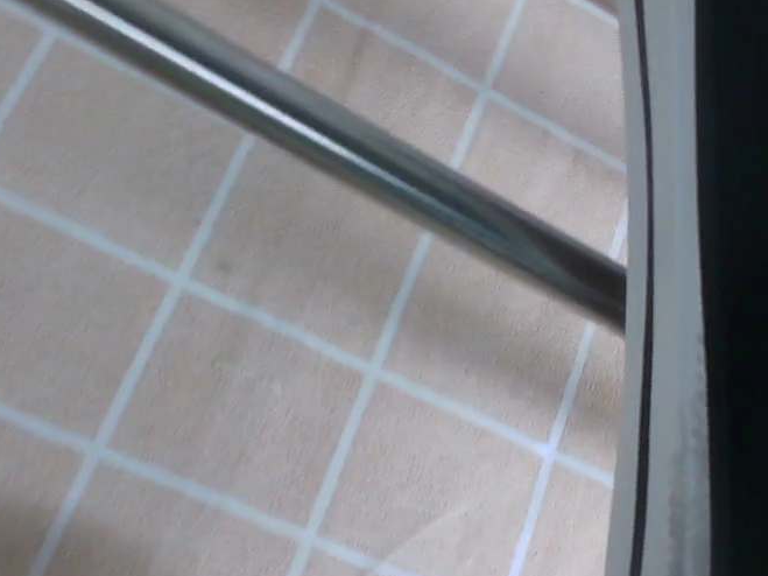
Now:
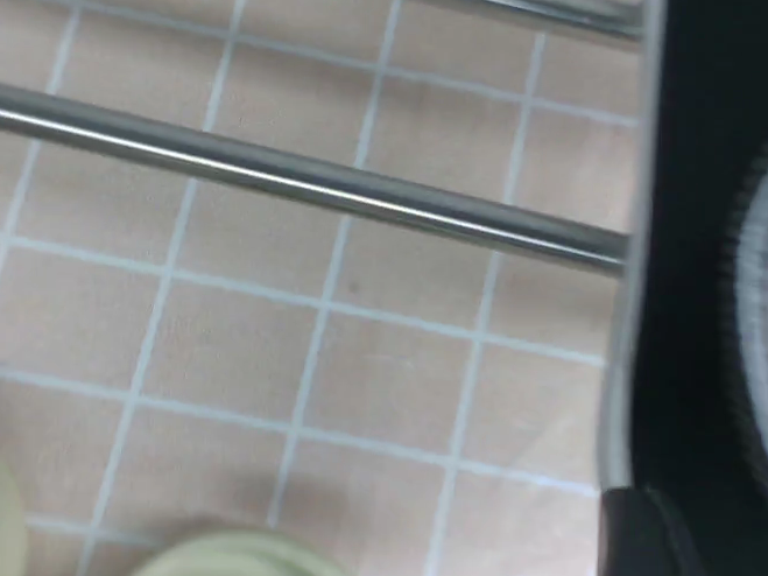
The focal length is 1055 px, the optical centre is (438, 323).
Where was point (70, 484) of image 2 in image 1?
out of view
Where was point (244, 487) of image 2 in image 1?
[0, 526]
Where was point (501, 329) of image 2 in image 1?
[403, 367]
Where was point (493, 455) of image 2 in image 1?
[364, 536]
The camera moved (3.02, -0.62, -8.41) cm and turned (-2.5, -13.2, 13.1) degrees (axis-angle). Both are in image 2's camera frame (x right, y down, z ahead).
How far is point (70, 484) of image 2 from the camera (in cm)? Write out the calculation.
In image 1: out of view, so can't triangulate
Depth ≈ 30.5 cm
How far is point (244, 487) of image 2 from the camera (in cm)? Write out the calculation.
In image 1: (0, 526)
Lens distortion: small
Without the rotation = (0, 526) rotated by (2.5, 13.2, -13.1) degrees = (312, 529)
Shift in x = 312 - 244 = 68 px
Pixels from centre = 312 - 438 = -126 px
Depth = (focal length · move right - pixels from centre · move ahead) / shift = (1055 · 3.02 - (-126) · (-8.41)) / 68 = (3186.1 - 1059.66) / 68 = 2126.44 / 68 = 31.3 cm
